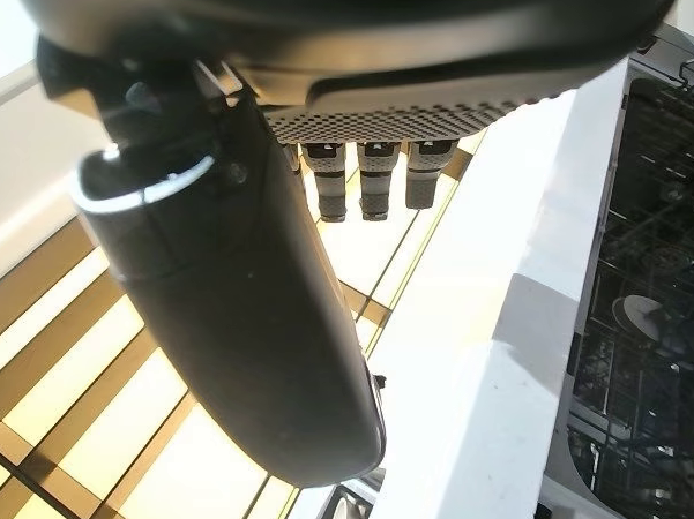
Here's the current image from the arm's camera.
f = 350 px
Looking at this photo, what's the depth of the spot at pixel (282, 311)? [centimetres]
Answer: 6.3 centimetres
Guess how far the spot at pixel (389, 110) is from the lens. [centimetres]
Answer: 6.6 centimetres
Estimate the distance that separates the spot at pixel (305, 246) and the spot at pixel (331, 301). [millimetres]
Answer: 14 millimetres
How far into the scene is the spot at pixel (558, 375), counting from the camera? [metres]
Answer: 0.222 metres
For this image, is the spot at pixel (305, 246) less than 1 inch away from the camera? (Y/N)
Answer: N
